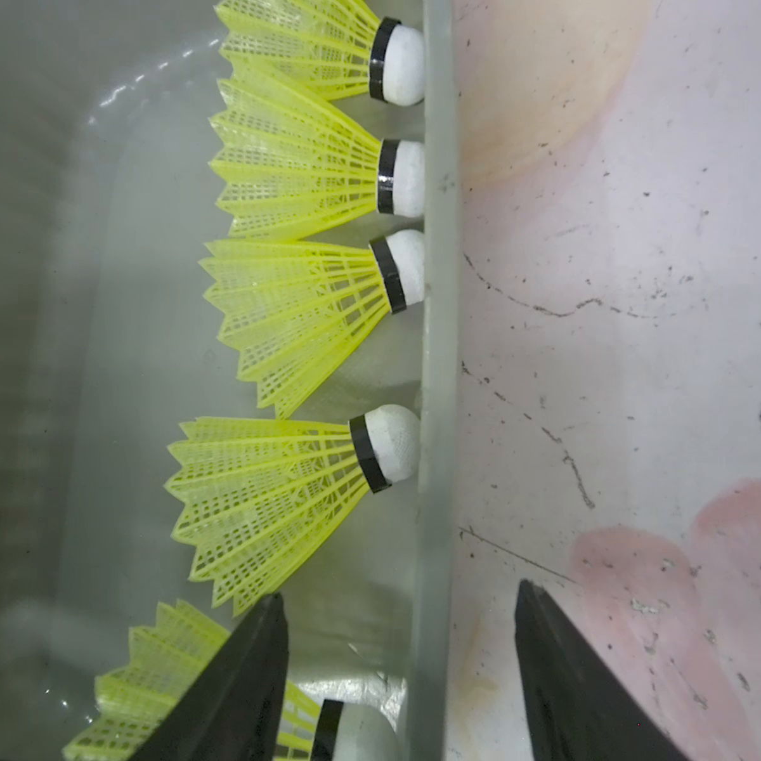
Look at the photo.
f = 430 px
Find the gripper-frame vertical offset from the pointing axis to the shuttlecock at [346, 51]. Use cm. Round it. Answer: Shift 12 cm up.
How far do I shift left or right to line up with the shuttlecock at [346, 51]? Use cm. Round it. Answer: Roughly 2 cm left for the shuttlecock at [346, 51].
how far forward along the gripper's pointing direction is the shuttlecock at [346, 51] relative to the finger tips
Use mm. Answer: Approximately 137 mm.
